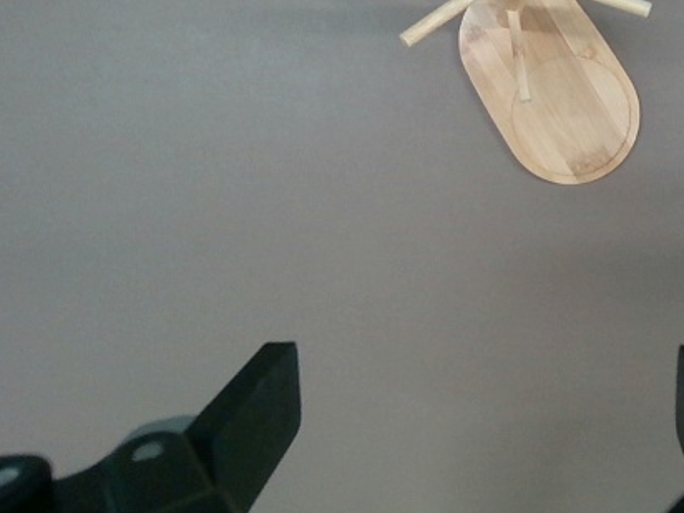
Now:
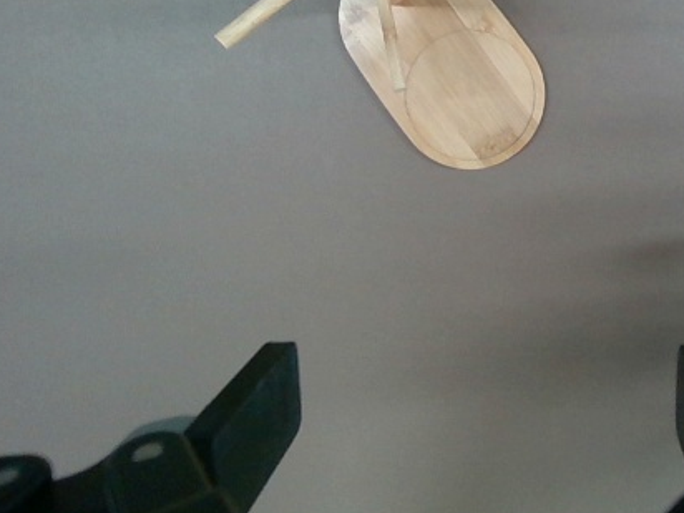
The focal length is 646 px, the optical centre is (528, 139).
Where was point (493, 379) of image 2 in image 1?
[567, 387]
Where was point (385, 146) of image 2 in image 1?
[488, 156]
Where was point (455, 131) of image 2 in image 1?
[554, 148]
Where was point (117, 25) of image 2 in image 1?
[263, 28]
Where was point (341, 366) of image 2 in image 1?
[427, 359]
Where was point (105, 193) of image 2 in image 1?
[235, 177]
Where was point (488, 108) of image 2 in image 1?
[586, 129]
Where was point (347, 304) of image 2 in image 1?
[439, 301]
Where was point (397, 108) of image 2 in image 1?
[503, 122]
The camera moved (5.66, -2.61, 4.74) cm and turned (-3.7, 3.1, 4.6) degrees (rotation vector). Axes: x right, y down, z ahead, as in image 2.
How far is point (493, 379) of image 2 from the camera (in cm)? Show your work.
In image 1: (567, 387)
Lens distortion: small
With the camera's turn undone = (567, 387) rotated by (3.7, -3.1, -4.6) degrees = (549, 337)
Parallax in x = 549 - 493 = 56 px
Pixels from centre = 549 - 528 = 21 px
Depth = (focal length * move right - pixels from centre * move ahead) / parallax = (646 * 5.66 - 21 * 4.74) / 56 = (3656.36 - 99.54) / 56 = 3556.82 / 56 = 63.5 cm
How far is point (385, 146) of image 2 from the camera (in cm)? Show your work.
In image 1: (488, 156)
Lens distortion: small
With the camera's turn undone = (488, 156) rotated by (3.7, -3.1, -4.6) degrees = (453, 119)
Parallax in x = 453 - 385 = 68 px
Pixels from centre = 453 - 528 = -75 px
Depth = (focal length * move right - pixels from centre * move ahead) / parallax = (646 * 5.66 - (-75) * 4.74) / 68 = (3656.36 - (-355.5)) / 68 = 4011.86 / 68 = 59.0 cm
